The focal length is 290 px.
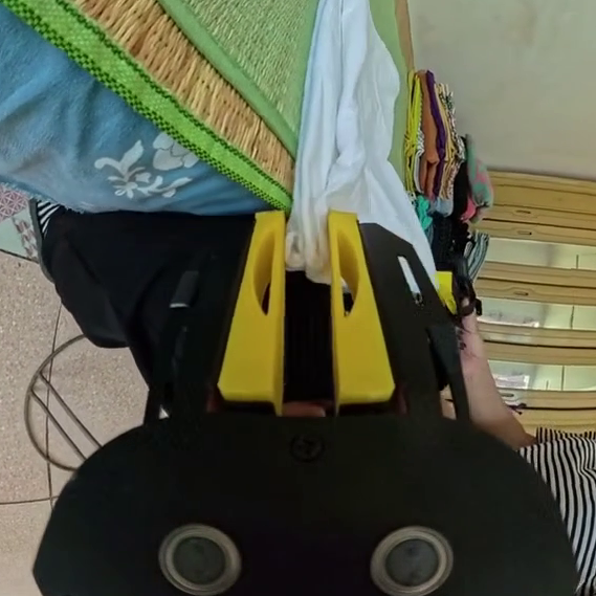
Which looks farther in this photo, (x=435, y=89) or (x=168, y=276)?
(x=435, y=89)

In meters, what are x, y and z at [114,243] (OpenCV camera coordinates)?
(-0.195, -0.048, 0.275)

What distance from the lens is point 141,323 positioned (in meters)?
0.261

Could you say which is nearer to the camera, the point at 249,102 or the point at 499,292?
the point at 249,102

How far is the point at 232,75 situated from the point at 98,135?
0.090 meters

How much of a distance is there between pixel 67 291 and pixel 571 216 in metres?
2.667

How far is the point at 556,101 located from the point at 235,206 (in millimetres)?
1884

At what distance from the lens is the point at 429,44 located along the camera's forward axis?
94.4cm

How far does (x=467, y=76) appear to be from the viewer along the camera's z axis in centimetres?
106.7

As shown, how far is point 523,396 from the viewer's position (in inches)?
65.14

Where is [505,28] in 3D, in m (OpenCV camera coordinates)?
(0.920, -1.089, 0.697)

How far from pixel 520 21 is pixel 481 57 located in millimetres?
289

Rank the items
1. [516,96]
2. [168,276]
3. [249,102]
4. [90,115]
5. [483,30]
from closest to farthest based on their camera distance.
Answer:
[90,115]
[249,102]
[168,276]
[483,30]
[516,96]

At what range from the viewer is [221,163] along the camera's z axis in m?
0.159

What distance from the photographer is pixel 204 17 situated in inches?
4.41

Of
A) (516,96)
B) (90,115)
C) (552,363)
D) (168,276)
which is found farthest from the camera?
(552,363)

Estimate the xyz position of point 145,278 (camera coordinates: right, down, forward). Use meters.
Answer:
(-0.143, -0.013, 0.257)

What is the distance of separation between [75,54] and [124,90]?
2.8 cm

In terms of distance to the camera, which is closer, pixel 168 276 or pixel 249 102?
pixel 249 102

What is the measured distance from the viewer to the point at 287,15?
174 millimetres

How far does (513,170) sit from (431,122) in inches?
54.85

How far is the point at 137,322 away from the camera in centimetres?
25.9

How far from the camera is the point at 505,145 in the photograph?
4.960 ft
